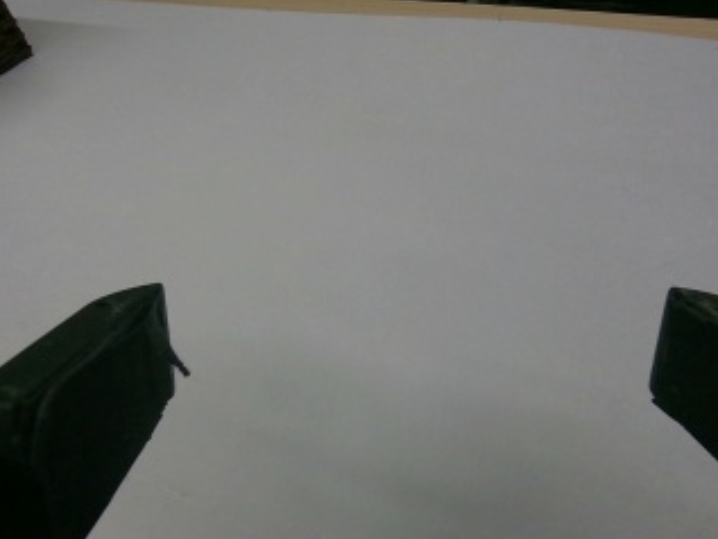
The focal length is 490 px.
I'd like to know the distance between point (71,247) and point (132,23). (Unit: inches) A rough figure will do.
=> Looks like 11 in.
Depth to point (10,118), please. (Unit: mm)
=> Point (10,118) sits about 340 mm away.
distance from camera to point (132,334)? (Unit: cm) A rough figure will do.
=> Roughly 7 cm.
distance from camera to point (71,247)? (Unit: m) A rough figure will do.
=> 0.25 m from the camera.
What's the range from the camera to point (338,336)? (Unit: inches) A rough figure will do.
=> 8 in, roughly.
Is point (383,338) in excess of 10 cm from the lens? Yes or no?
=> Yes.
